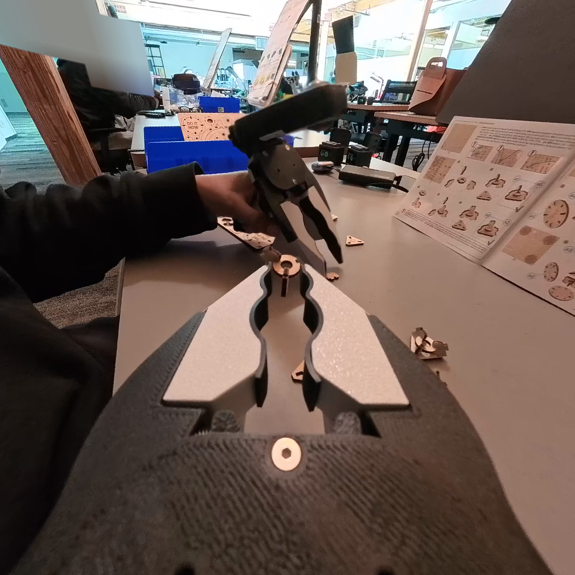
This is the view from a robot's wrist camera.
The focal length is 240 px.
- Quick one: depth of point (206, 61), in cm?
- roughly 472.0 cm
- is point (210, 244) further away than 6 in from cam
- yes
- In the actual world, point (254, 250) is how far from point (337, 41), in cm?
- roughly 296.5 cm
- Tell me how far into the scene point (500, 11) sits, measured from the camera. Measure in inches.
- roughly 161.2 in
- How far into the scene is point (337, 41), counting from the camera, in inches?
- roughly 88.1 in
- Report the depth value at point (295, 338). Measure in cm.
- roughly 22.7 cm
